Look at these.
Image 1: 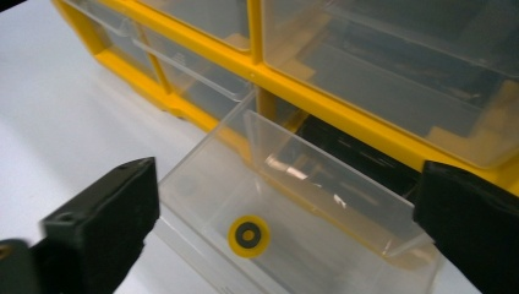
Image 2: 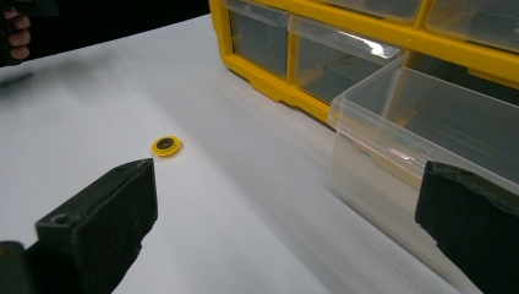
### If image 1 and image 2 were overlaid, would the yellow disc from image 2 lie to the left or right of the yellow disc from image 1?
left

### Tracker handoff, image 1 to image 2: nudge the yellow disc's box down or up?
up

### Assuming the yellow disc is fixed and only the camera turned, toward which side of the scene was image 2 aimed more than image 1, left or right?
right

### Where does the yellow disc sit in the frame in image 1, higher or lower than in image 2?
lower

